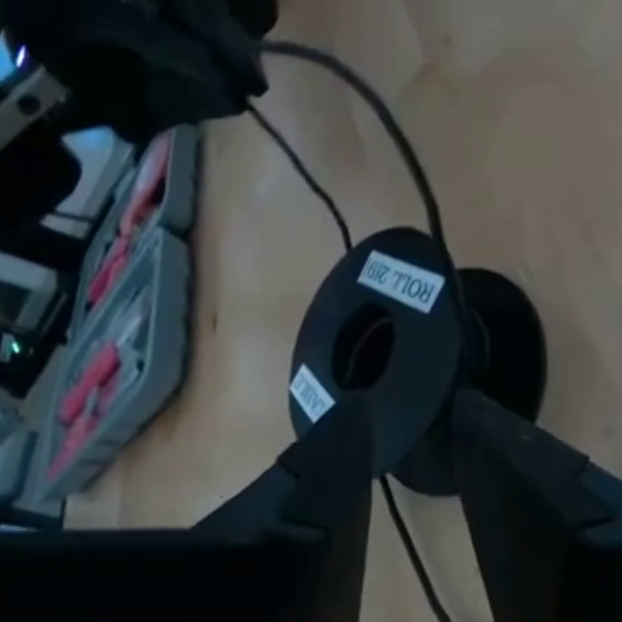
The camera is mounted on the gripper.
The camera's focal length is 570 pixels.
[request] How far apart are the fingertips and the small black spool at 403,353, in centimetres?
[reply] Around 2.7 centimetres.
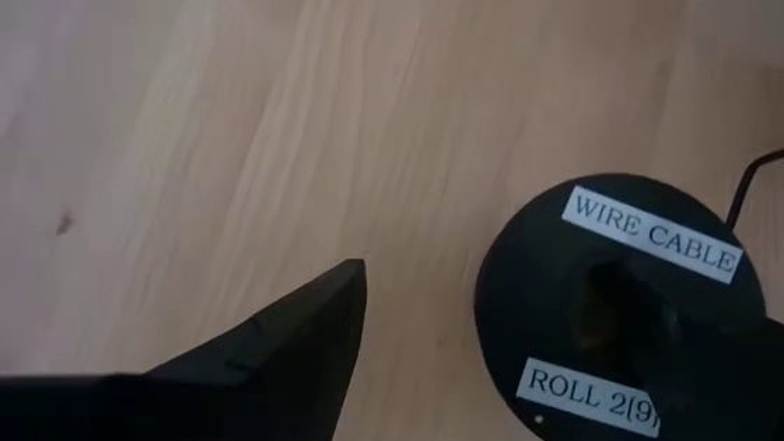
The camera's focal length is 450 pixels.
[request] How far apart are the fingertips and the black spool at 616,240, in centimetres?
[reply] Around 3.0 centimetres.
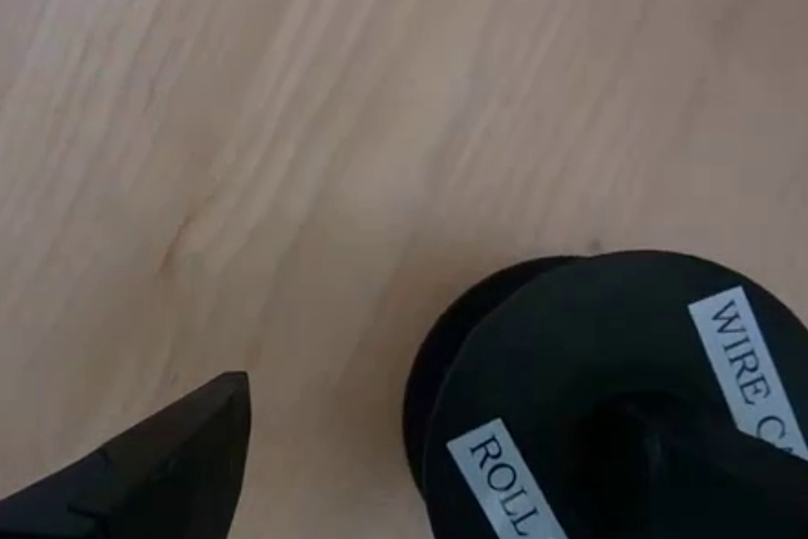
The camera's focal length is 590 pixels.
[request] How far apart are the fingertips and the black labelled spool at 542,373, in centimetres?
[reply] Around 2.8 centimetres.
